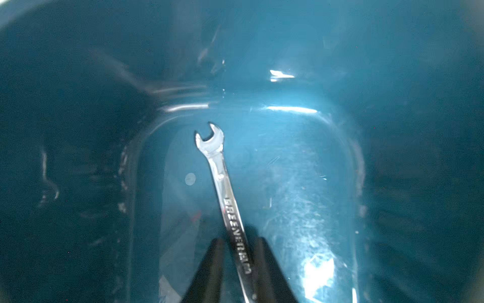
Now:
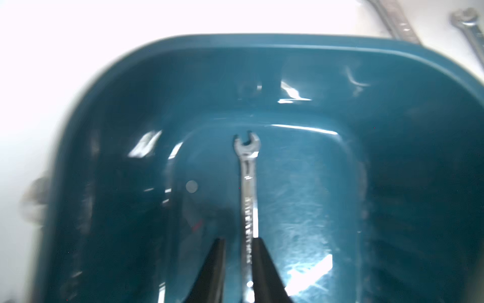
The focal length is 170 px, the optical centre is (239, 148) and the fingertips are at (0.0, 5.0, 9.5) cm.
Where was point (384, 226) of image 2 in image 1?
[386, 225]
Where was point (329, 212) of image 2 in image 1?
[319, 209]
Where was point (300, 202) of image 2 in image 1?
[285, 198]
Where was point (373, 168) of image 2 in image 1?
[372, 155]
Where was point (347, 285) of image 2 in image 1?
[343, 295]
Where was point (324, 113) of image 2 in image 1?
[309, 89]
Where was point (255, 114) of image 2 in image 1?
[227, 95]
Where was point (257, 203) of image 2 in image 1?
[235, 204]
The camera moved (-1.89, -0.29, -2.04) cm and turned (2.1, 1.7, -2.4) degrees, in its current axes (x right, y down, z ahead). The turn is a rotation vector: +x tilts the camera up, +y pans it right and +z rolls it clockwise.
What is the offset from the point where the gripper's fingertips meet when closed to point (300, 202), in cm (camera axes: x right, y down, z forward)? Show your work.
Match in image 1: (285, 198)
Lens distortion: small
Corrected for the turn = (285, 198) rotated by (-2.1, -1.7, 2.4) degrees = (278, 206)
Parallax in x = 278 - 300 = -22 px
Pixels from centre = 278 - 239 = 39 px
Depth = (focal length · move right - pixels from centre · move ahead) / parallax = (170 · (-1.89) - 39 · (-2.04)) / (-22) = (-321.3 - (-79.56)) / (-22) = -241.74 / (-22) = 11.0 cm
Right of the camera ≈ 4.0 cm
Down from the camera ≈ 3.2 cm
From the fingertips = (right, down, depth) - fingertips = (4.0, 3.2, 11.0) - (0.0, 5.0, 9.5) = (4.0, -1.8, 1.5) cm
Between the fingers? no
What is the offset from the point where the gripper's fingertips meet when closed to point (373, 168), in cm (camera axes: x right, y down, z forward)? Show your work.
Match in image 1: (372, 155)
Lens distortion: small
Corrected for the turn = (372, 155) rotated by (-2.1, -1.7, 2.4) degrees = (364, 166)
Parallax in x = 364 - 373 = -9 px, too small to triangulate
Estimated depth ≈ 10.8 cm
Right of the camera = (x - centre x) · depth / focal length = (373 - 239) · 10.8 / 170 = 8.5 cm
Down from the camera = (y - centre y) · depth / focal length = (168 - 148) · 10.8 / 170 = 1.3 cm
From the fingertips = (right, down, depth) - fingertips = (8.5, 1.3, 10.8) - (0.0, 5.0, 9.5) = (8.5, -3.7, 1.3) cm
Between the fingers? no
